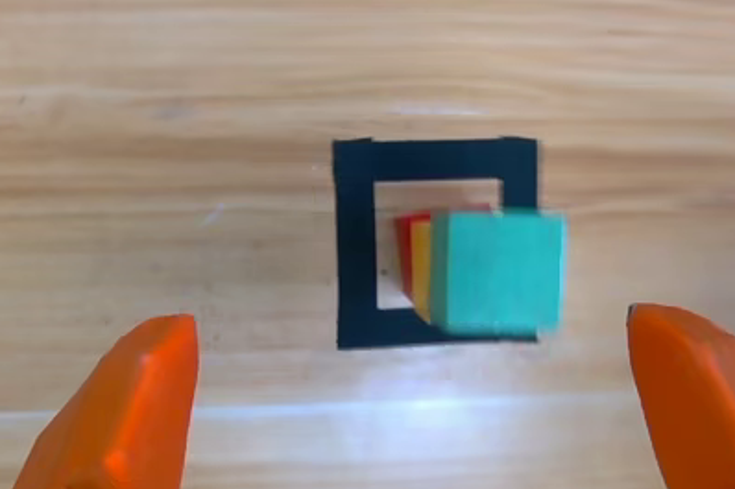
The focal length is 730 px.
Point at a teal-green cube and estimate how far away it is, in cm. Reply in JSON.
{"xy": [501, 262], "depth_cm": 24.5}
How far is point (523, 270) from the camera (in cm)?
24.6
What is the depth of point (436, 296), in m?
0.27
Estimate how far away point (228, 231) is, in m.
0.36
